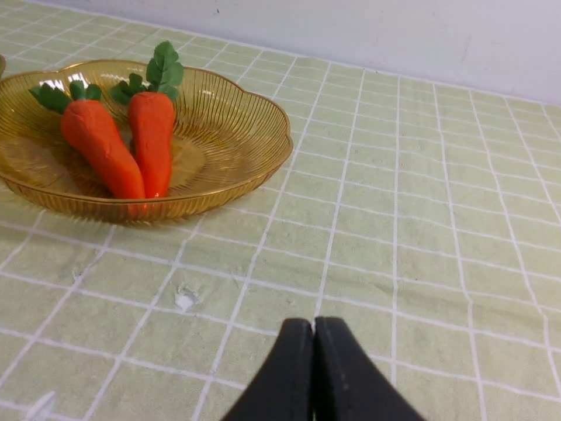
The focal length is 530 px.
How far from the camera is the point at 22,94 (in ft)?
1.509

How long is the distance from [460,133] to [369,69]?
196 millimetres

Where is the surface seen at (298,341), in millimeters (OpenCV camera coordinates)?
(4, 25, 101)

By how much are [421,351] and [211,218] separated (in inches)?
6.91

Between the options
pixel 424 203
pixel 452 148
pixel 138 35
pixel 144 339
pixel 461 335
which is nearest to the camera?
pixel 144 339

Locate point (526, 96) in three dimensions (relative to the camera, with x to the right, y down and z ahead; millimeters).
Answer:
(333, -155, 714)

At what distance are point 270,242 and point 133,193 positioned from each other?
10.1 cm

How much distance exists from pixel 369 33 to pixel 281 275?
0.480m

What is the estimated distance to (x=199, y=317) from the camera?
30.9 centimetres

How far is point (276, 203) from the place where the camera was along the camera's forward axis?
42.3cm

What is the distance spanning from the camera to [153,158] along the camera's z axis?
405 millimetres

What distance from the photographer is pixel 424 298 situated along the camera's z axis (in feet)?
1.140

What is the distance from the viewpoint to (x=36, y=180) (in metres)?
0.396

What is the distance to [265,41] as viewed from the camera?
0.754 metres

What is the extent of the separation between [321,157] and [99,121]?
0.196 metres

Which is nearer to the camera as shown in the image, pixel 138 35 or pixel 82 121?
pixel 82 121

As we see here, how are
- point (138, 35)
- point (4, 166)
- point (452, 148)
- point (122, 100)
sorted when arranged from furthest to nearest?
point (138, 35)
point (452, 148)
point (122, 100)
point (4, 166)

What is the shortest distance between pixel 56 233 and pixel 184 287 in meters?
0.099

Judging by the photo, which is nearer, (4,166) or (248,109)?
(4,166)

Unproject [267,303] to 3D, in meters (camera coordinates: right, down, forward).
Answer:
(-0.008, 0.058, 0.327)

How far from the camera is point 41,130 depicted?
45.7cm

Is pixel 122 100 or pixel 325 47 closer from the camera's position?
pixel 122 100

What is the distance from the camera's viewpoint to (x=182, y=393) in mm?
267
